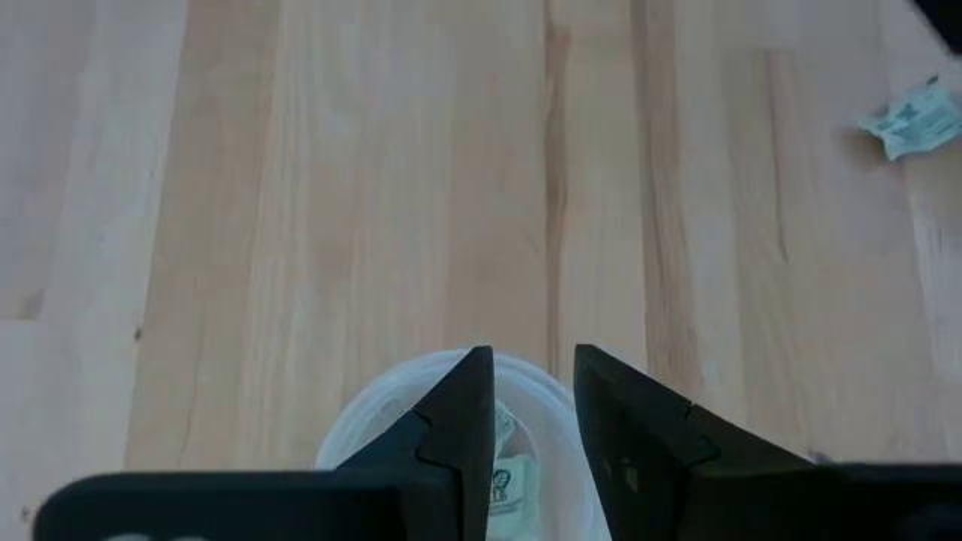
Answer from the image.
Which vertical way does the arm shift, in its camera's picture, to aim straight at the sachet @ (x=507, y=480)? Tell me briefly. Down, in the camera frame.
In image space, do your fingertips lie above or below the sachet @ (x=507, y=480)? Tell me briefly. The fingertips appear above the sachet @ (x=507, y=480) in the frame.
